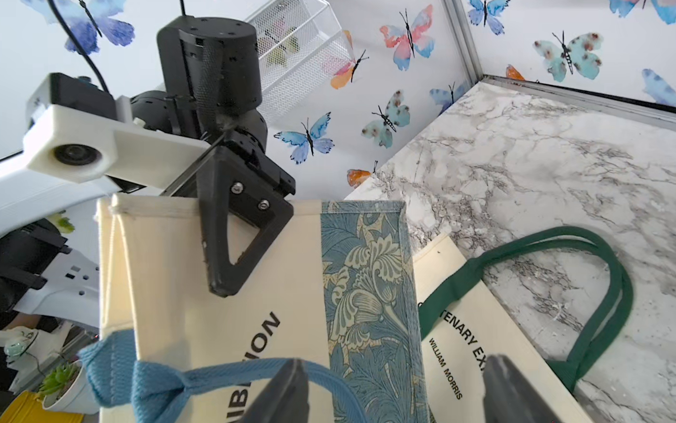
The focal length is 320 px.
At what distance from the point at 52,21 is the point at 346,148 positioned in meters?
0.56

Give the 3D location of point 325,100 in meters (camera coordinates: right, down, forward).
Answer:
(-0.024, -0.245, 0.765)

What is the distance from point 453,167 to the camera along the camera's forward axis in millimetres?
643

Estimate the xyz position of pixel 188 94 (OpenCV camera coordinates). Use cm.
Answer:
(-11.0, -8.3, 26.0)

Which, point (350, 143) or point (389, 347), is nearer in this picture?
point (389, 347)

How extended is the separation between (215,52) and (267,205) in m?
0.11

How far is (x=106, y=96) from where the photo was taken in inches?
7.71

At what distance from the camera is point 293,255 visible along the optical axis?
24.0 centimetres

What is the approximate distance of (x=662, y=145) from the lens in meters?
0.41

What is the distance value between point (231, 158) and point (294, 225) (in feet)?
0.21

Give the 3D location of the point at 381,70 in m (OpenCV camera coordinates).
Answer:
(0.110, -0.323, 0.766)

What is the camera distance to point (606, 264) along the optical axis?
37.2 centimetres

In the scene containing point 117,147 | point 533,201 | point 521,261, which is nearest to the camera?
point 117,147

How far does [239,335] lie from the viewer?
0.675ft

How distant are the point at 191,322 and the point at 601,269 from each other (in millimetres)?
455

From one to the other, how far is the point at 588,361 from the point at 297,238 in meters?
0.34

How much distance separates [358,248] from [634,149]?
485mm

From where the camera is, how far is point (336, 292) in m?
0.25

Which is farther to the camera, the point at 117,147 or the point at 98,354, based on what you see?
the point at 117,147

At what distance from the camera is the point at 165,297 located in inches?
7.18

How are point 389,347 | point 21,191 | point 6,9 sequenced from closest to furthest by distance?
point 389,347, point 21,191, point 6,9

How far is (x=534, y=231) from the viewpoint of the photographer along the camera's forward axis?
45.5cm

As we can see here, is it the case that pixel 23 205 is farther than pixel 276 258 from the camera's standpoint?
Yes
